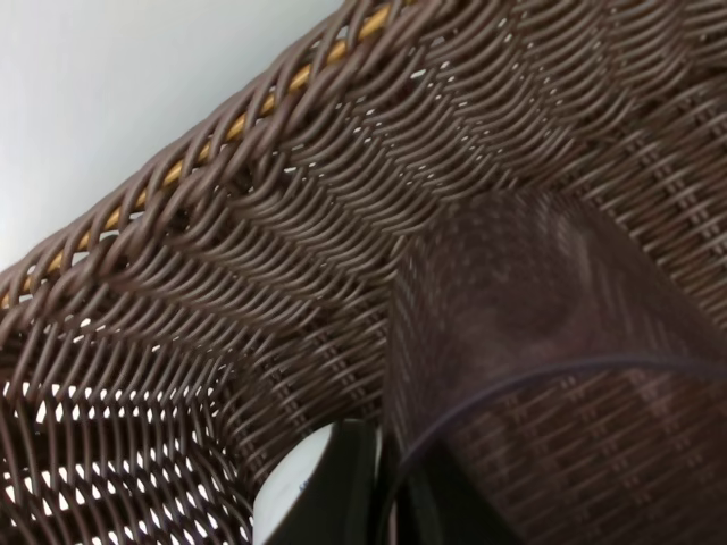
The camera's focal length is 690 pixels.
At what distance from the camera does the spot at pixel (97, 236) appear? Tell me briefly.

Estimated at 0.171 m.

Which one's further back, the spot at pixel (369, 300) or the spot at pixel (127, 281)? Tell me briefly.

Probably the spot at pixel (369, 300).

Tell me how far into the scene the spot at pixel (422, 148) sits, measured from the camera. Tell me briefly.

Looks like 0.200 m.

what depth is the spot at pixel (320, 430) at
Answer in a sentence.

I'd say 0.223 m.

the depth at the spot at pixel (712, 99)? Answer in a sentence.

I'd estimate 0.218 m.

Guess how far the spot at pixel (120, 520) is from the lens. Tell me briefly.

0.207 m, roughly.

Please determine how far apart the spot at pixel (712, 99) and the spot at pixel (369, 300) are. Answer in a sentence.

It's about 0.127 m.

